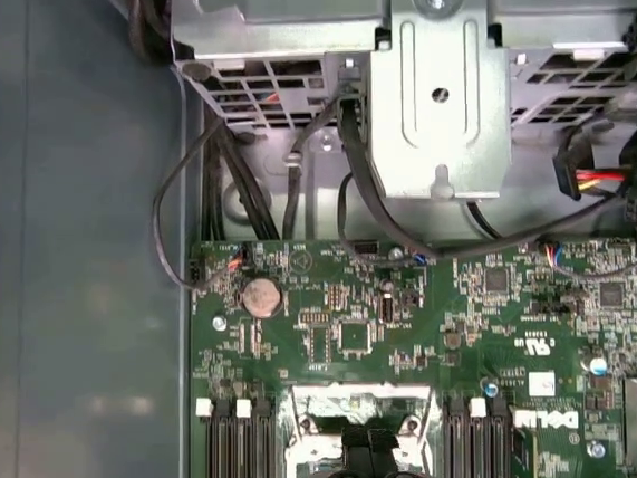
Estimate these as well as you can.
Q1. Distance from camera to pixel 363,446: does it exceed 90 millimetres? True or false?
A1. true

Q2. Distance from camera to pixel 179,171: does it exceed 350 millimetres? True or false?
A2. false

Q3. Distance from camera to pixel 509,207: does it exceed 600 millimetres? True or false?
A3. false

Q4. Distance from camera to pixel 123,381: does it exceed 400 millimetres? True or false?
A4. false

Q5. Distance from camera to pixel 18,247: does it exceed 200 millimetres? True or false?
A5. false

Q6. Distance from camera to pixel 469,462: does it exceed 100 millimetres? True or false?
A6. true

